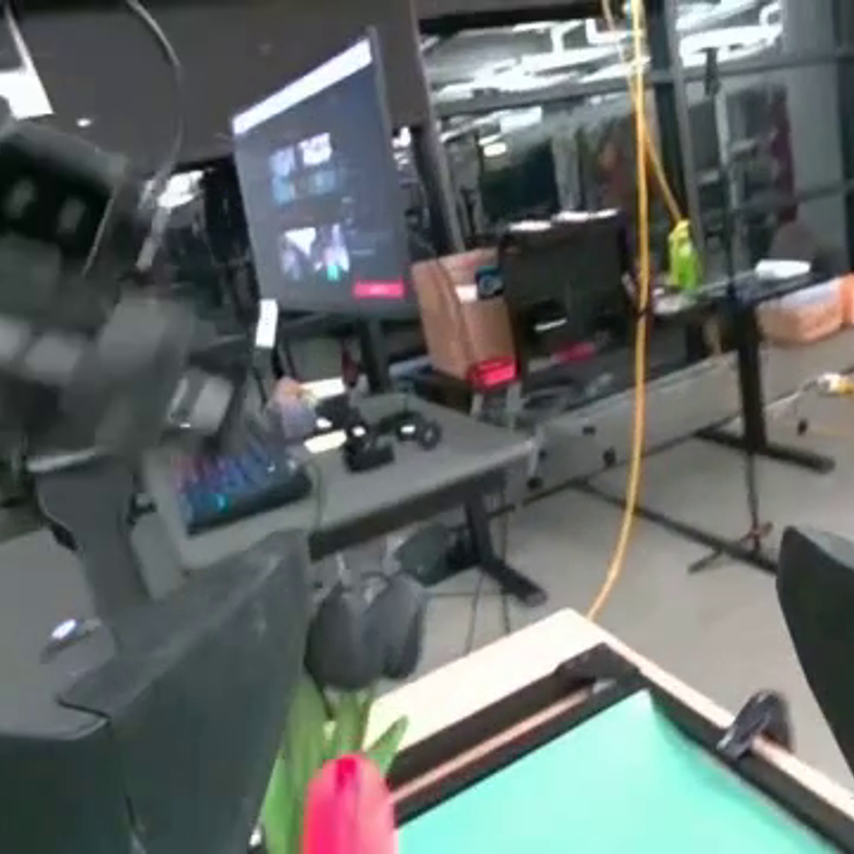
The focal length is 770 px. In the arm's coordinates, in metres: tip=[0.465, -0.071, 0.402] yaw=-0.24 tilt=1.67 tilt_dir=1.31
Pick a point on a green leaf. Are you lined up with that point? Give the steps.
Green leaf: at (387, 736)
Where the gripper would land if it went straight down: below the picture
Offset right in the picture ≈ -0.093 m
Offset up in the picture ≈ 0.211 m
Picture right, in the arm's axes = (cos(yaw), sin(yaw)) = (cos(-0.24), sin(-0.24)) = (0.971, -0.238)
Picture up, in the arm's axes = (-sin(yaw), cos(yaw)) = (0.238, 0.971)
Move = offset right · picture right + offset up · picture up = -0.093 · (0.971, -0.238) + 0.211 · (0.238, 0.971) = (-0.040, 0.227) m
New position = tip + move = (0.465, -0.071) + (-0.040, 0.227) = (0.425, 0.156) m
Distance to move = √((-0.040)² + 0.227²) = 0.230 m
Lined up (within 0.02 m)? 0.230 ≥ 0.02, so no
